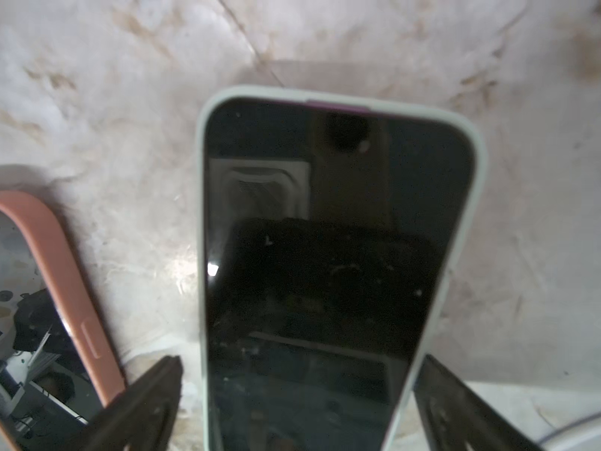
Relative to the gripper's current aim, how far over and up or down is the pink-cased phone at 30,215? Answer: Left by 8.8 cm and up by 5.3 cm.
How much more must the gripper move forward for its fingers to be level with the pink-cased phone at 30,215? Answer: 1.1 cm.
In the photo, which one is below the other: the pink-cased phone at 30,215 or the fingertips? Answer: The fingertips.
